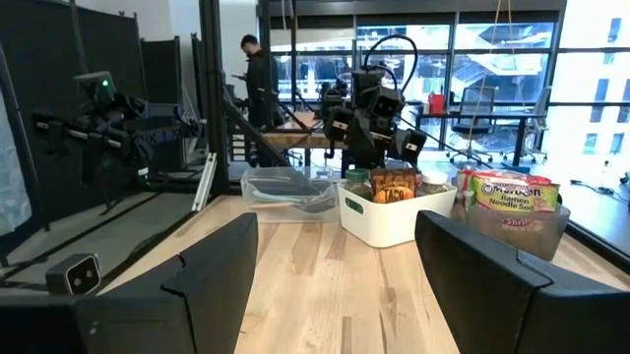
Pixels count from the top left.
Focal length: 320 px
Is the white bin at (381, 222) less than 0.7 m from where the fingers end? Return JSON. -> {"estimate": true}
